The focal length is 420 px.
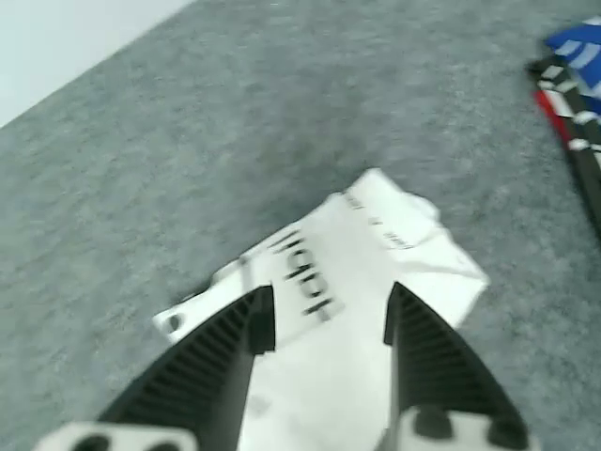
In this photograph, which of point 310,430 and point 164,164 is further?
point 164,164

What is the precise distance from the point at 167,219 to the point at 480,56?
0.25 metres

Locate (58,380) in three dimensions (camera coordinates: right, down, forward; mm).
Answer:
(-146, 94, 260)

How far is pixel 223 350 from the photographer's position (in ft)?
0.34

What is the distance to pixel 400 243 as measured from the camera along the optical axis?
265 millimetres

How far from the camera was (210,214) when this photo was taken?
0.931 ft

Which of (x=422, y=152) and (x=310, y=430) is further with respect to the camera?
(x=422, y=152)

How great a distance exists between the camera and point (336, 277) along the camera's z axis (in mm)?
260

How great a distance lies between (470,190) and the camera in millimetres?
275

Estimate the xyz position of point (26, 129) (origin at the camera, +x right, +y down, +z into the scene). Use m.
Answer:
(-0.201, -0.072, 0.314)

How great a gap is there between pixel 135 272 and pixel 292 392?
0.12 meters

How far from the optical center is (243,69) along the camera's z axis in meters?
0.32

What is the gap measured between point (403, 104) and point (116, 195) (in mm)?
208

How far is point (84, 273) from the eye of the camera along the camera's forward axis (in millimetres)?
278

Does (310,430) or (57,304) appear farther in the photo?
(57,304)

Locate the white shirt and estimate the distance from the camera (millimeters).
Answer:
(376,254), 262 millimeters

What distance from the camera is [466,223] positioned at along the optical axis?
0.884ft

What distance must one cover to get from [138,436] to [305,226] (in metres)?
0.21
